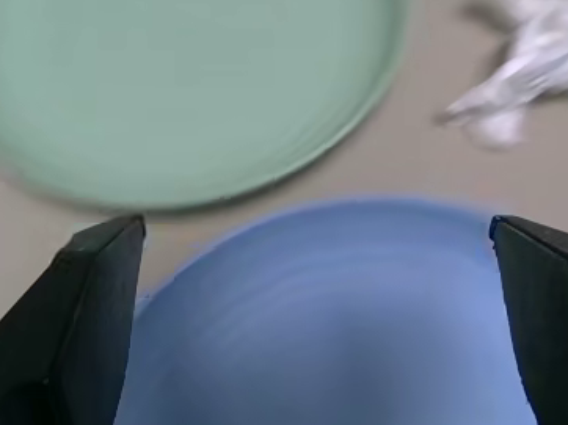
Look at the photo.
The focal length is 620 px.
Report the depth value at the spot at pixel x=167, y=65.

254 millimeters

distance camera the spot at pixel x=71, y=102

246 millimeters

i need the depth for the spot at pixel x=256, y=247

207 millimeters

Which sits closer to the camera, the spot at pixel x=41, y=90 or the spot at pixel x=21, y=416, in this frame?

the spot at pixel x=21, y=416

